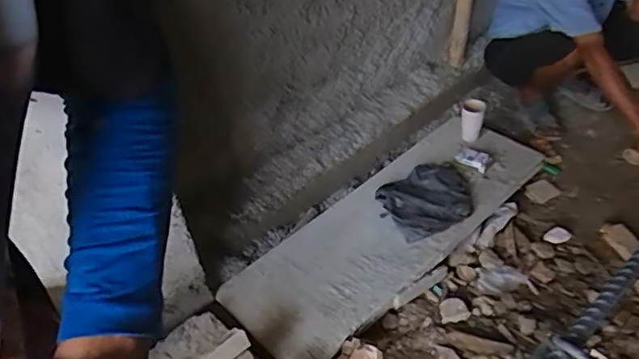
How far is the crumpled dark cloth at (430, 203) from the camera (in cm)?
155.6
